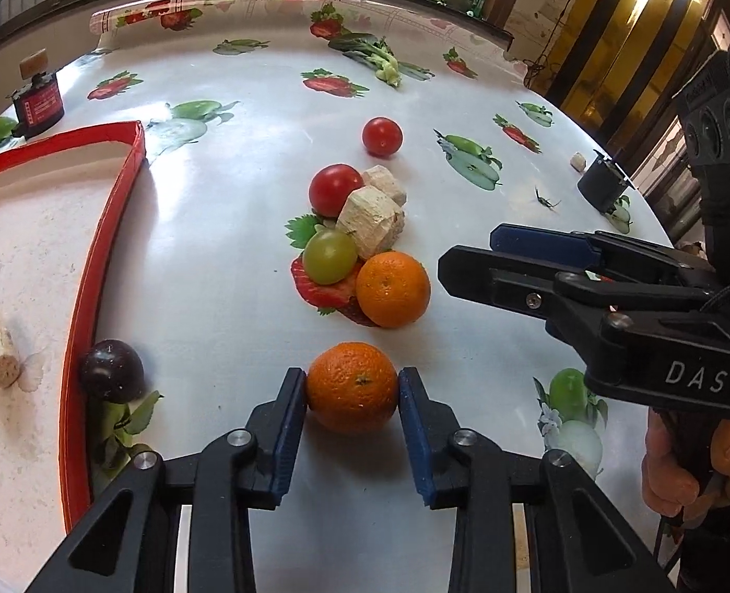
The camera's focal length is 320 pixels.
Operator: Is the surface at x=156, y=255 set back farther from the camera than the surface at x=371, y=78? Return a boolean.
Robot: false
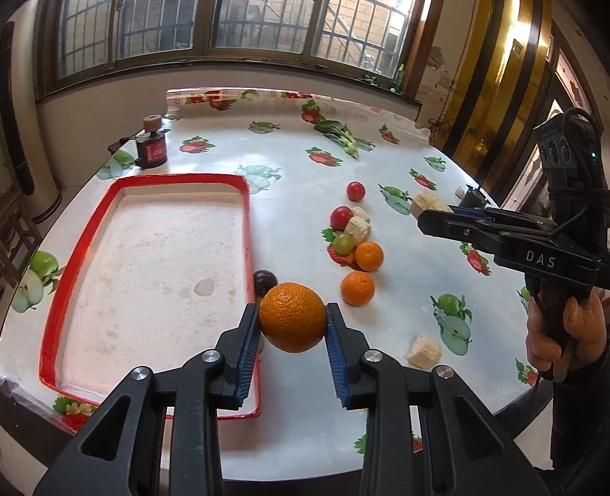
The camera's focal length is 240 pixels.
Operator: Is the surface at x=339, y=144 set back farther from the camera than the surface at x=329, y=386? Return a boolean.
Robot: true
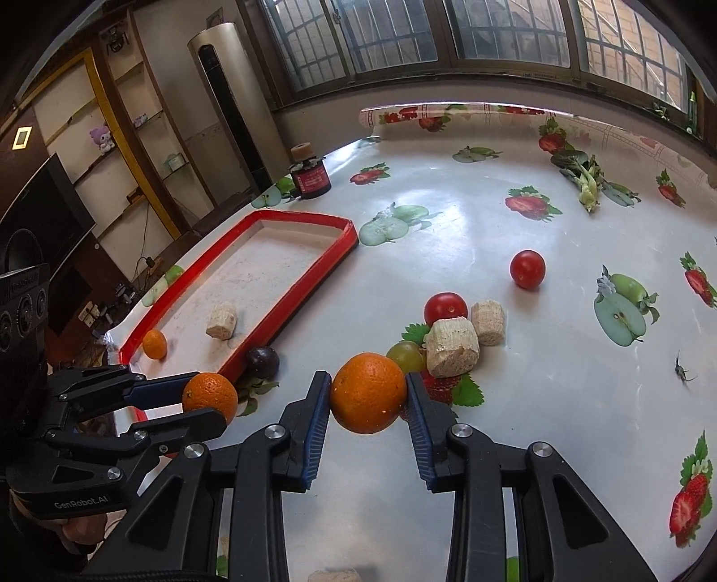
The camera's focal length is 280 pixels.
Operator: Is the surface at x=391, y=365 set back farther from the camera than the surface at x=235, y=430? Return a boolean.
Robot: false
